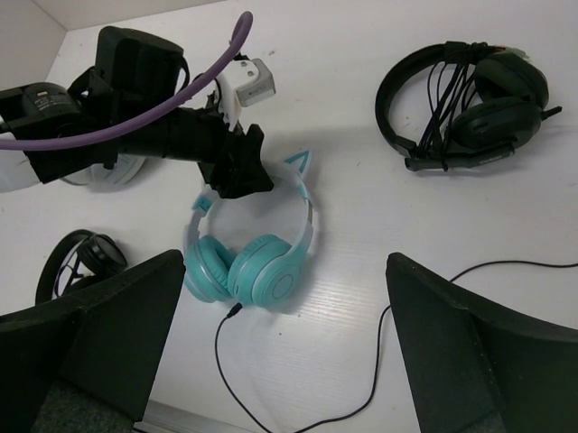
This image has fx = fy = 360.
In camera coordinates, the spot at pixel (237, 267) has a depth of 393 mm.
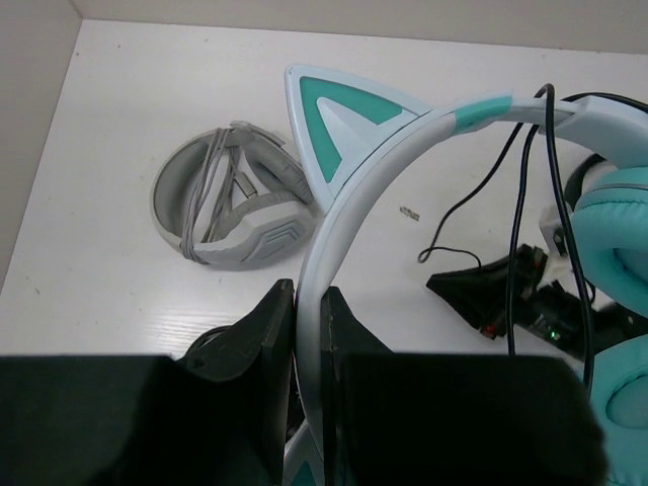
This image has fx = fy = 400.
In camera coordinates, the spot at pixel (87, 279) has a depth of 527 mm.
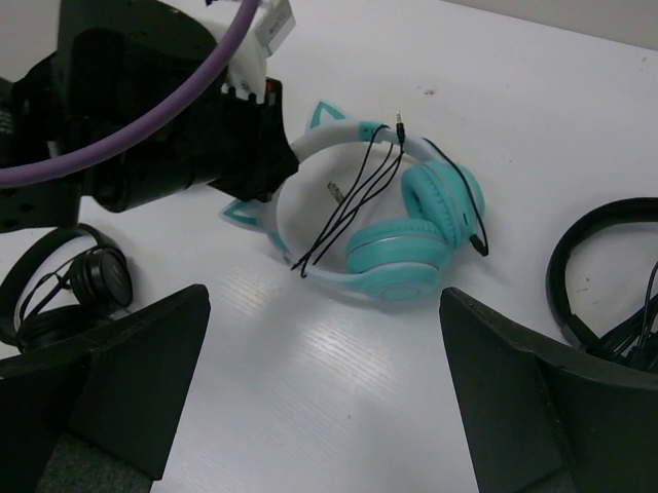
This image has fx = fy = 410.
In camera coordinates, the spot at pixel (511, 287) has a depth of 372 mm.
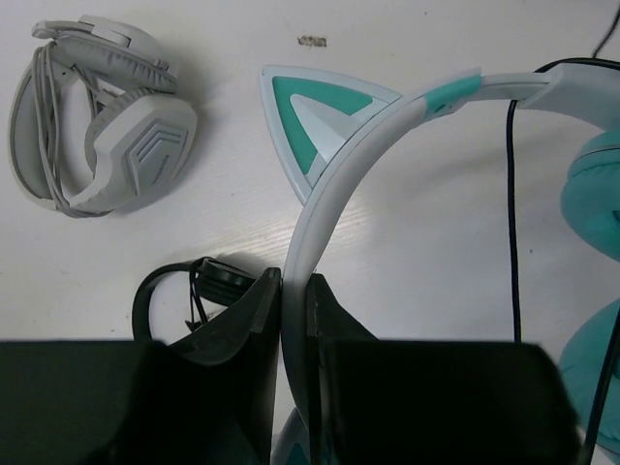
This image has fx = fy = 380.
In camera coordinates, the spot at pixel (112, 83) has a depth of 397 mm.
